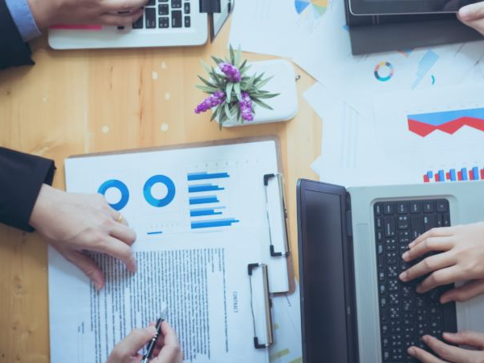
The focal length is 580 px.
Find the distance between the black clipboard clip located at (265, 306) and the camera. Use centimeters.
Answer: 75.3 cm.
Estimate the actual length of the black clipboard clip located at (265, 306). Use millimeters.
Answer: 109 mm.
